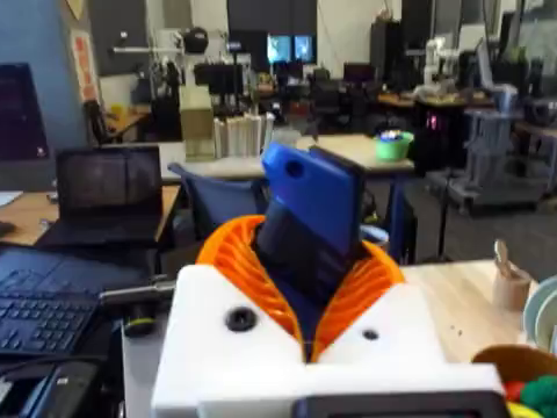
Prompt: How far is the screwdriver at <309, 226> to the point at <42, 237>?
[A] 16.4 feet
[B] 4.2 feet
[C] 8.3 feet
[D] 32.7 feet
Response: [B]

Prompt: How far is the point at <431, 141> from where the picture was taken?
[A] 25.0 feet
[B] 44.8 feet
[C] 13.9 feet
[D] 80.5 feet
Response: [C]

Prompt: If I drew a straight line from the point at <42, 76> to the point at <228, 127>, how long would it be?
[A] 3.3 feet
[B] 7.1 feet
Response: [A]

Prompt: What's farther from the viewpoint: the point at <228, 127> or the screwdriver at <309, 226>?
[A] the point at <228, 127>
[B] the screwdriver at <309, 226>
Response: [A]

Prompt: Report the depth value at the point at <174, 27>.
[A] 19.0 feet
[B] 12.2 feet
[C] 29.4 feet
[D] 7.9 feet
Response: [A]

